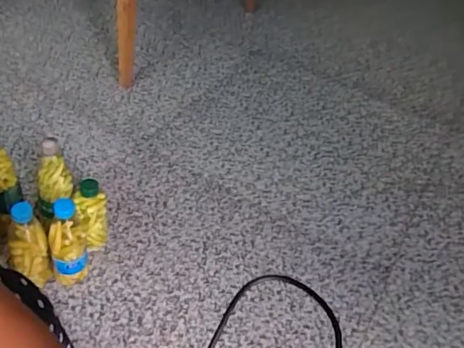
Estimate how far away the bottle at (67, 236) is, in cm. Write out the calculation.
Edges: (59, 198), (73, 283)
Real size ≈ 14.4 cm
Size in pixels = √((73 - 59)² + (283 - 198)²) = 86 px
Focal length ≈ 490 px
Distance from the camera = focal length × real size / size in pixels = 490 × 14.4 / 86 = 82.0 cm
